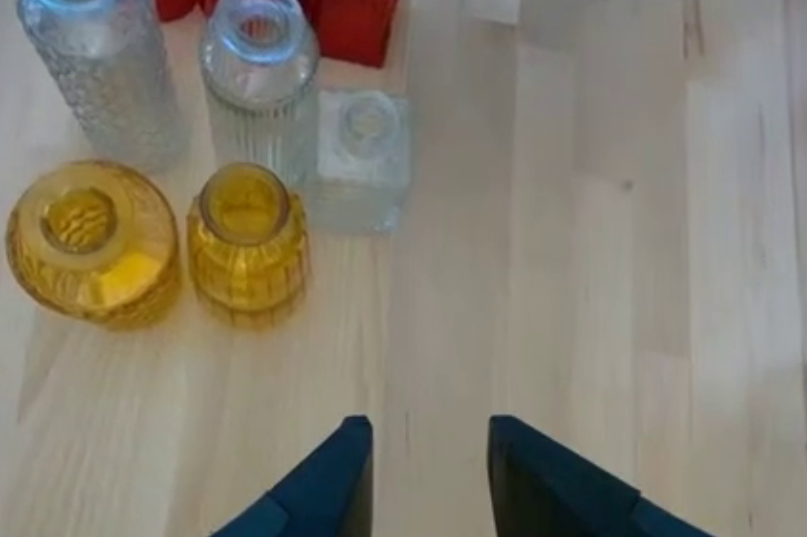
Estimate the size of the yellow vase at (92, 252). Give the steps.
Real size ≈ 6.9 cm
Opposite edges: (92, 161), (92, 322)
Size in the image = 322 − 161 = 161 px
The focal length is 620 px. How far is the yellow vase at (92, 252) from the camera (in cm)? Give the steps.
Distance = focal length × real size ÷ size in the image = 620 × 6.9 ÷ 161 = 26.6 cm
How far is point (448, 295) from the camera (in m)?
0.43
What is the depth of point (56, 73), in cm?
26.2
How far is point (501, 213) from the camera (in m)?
0.45
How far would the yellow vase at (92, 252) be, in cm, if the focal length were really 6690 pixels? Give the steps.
Distance = focal length × real size ÷ size in the image = 6690 × 6.9 ÷ 161 = 286.7 cm
